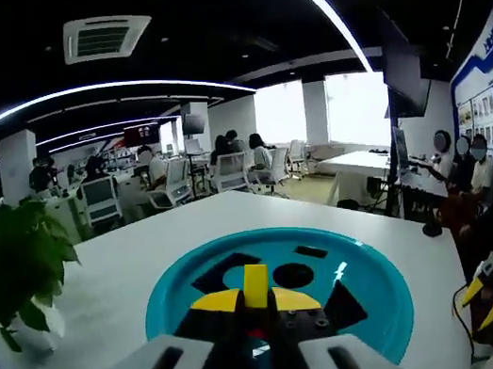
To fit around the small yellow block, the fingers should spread 15 mm.
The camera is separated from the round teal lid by 124 mm.
